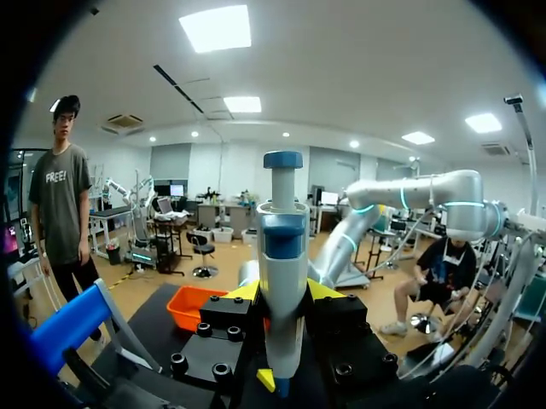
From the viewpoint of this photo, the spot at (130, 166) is 12.8 feet away.
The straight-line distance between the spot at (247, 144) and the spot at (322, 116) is 8.5 feet.
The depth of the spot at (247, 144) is 16.2 feet.
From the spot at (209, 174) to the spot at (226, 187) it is 2.4 feet.
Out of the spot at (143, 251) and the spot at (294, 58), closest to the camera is the spot at (294, 58).
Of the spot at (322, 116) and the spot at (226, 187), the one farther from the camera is the spot at (226, 187).
